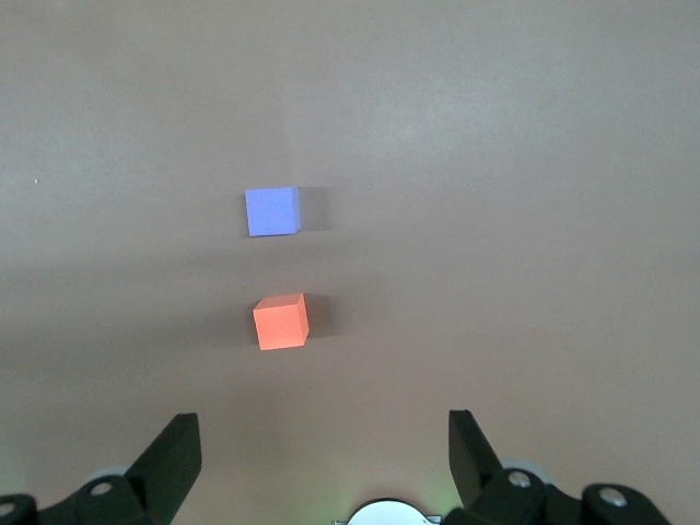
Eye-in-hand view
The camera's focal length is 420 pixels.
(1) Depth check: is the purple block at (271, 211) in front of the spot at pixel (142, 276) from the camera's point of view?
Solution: yep
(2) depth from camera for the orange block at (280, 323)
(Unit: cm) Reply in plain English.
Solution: Maybe 57.8 centimeters.
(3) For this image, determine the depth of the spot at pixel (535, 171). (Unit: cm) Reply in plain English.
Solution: It's about 58.5 centimeters away.
